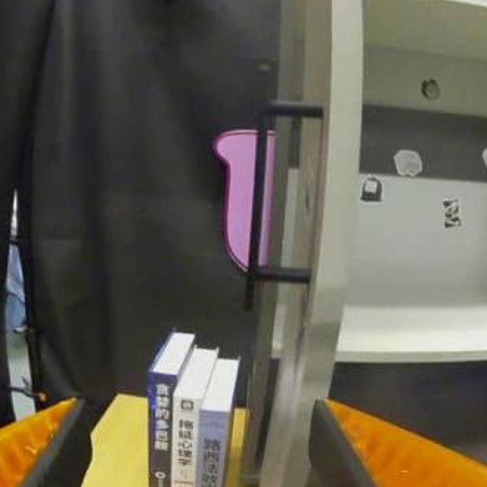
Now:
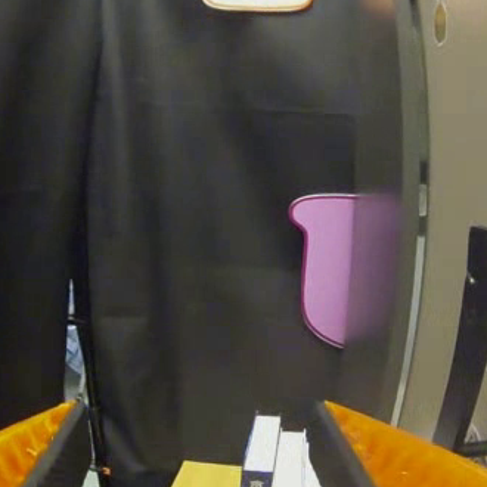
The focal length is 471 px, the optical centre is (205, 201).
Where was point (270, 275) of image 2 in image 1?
[195, 205]
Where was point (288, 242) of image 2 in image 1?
[212, 175]
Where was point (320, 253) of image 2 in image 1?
[241, 184]
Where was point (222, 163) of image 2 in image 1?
[155, 103]
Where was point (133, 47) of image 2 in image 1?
[83, 2]
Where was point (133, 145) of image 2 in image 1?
[77, 86]
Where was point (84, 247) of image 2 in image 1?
[29, 175]
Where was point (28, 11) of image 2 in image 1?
out of view
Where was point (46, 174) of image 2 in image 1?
out of view
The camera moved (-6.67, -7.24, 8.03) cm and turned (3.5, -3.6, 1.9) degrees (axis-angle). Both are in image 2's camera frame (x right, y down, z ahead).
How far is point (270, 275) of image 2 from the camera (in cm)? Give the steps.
Match in image 1: (195, 205)
Lens distortion: too large to triangulate
Depth ≈ 72.4 cm
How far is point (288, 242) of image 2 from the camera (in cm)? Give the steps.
Match in image 1: (212, 175)
Lens distortion: too large to triangulate
Depth ≈ 71.9 cm
